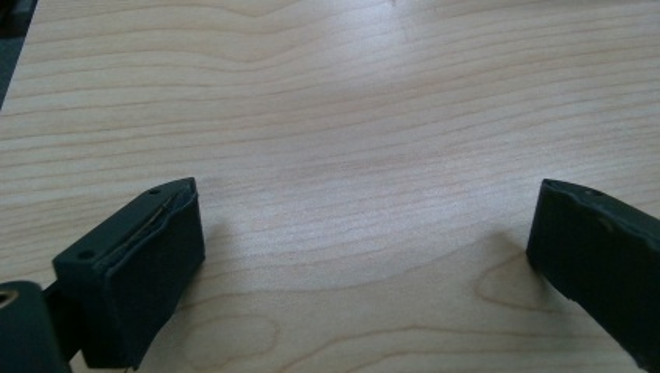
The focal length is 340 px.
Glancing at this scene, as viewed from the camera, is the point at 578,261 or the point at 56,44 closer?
the point at 578,261

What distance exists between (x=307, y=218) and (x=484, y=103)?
75 mm

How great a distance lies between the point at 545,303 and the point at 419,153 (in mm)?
55

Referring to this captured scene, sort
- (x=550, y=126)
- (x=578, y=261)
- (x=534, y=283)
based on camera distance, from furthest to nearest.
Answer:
(x=550, y=126), (x=534, y=283), (x=578, y=261)

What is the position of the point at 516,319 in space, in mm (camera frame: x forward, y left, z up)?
(89, -49, -35)

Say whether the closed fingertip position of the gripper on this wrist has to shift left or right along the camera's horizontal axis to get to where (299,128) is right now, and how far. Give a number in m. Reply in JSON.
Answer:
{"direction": "left", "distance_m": 0.020}

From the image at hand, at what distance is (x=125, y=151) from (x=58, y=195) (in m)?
0.023

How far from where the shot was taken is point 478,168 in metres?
0.108

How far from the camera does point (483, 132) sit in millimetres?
114

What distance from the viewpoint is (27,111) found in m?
0.117

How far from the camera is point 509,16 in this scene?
0.446 feet

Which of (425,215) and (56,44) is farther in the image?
(56,44)

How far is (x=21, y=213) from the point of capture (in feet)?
0.334

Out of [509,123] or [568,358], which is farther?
[509,123]

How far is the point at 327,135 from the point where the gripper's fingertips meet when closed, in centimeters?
2.2

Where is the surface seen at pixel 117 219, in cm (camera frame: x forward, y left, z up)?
(6.6, 4.2, -0.6)

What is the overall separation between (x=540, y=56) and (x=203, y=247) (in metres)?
0.137

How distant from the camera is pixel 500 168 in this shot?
0.355 feet

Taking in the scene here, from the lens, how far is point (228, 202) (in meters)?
0.103

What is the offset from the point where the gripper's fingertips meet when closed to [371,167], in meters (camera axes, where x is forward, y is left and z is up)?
(-0.003, -0.003, 0.008)

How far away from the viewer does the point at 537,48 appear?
129mm

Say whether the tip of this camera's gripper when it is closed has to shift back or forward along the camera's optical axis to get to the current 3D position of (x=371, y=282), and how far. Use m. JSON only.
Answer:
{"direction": "back", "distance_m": 0.018}

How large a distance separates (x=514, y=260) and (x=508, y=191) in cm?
2.2

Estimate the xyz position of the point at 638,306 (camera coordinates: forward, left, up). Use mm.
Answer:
(60, -55, -22)

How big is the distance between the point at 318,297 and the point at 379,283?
1.7cm

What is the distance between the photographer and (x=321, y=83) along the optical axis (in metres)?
0.122

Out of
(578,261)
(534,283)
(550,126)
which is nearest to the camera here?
(578,261)
